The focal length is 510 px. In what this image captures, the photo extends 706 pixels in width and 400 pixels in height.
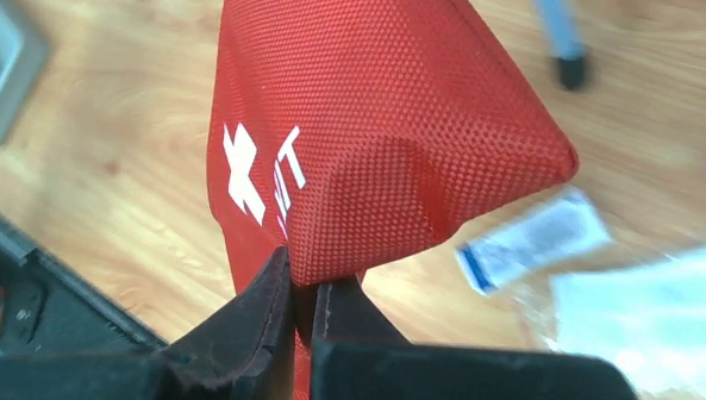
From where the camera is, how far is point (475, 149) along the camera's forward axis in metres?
0.089

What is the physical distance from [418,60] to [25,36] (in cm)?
50.9

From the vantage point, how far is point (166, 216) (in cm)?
44.0

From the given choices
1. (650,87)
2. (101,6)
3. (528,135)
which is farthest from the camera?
(101,6)

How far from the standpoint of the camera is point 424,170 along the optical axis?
0.307 ft

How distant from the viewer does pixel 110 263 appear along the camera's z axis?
469 millimetres

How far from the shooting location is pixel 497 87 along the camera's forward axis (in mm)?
92

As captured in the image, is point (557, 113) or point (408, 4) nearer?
point (408, 4)

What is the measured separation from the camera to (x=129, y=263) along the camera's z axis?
0.460 metres

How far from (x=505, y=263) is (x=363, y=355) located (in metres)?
0.306

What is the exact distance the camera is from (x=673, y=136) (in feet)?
0.965

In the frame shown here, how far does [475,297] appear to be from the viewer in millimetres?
340

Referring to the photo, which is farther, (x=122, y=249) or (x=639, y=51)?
(x=122, y=249)

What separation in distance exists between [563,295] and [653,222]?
6.5cm

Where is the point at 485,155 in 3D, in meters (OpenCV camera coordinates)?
(0.022, -0.008, 0.089)

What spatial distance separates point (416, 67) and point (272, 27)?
0.134 ft

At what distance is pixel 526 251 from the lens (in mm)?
318

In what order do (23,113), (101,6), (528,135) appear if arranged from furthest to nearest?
(23,113), (101,6), (528,135)

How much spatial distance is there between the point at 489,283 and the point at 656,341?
93mm

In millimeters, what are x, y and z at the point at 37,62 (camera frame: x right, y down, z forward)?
(-315, -138, 489)

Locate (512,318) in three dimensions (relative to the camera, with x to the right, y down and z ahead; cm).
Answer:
(10.1, 7.5, 33.1)

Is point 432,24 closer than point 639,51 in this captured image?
Yes

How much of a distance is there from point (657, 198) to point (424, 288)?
149 mm
